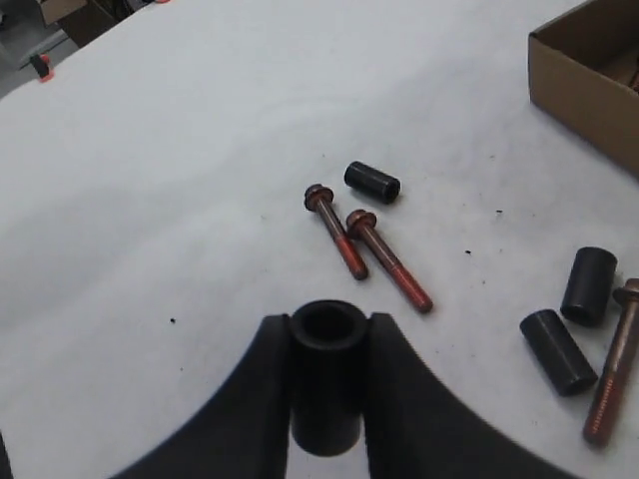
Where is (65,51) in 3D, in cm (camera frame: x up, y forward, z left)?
(81.4, 239.5, 125.8)

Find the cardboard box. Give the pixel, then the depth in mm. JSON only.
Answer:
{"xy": [589, 75], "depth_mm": 261}

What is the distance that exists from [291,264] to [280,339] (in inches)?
8.09

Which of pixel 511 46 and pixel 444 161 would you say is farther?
pixel 511 46

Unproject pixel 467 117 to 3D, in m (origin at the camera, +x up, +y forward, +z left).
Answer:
(0.069, 0.334, -0.098)

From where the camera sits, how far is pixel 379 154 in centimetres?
33.9

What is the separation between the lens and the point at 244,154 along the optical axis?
0.385 metres

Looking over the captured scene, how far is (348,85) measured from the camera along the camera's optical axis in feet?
1.299

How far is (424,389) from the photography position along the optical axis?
81mm

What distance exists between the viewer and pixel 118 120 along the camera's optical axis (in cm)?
47.4

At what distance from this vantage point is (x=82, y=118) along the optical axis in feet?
1.628

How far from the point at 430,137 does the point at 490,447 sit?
0.936ft

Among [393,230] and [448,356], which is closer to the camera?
[448,356]

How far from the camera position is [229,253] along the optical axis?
12.91 inches

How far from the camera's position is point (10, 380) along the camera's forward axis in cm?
32.4

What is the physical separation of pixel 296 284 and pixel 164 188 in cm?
15.9

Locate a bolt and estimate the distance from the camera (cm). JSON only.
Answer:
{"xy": [611, 370], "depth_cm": 20.9}

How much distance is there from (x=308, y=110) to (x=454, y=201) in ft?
0.506

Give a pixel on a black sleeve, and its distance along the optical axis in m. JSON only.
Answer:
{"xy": [328, 374], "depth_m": 0.104}

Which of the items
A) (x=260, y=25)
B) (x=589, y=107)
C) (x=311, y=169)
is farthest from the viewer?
(x=260, y=25)
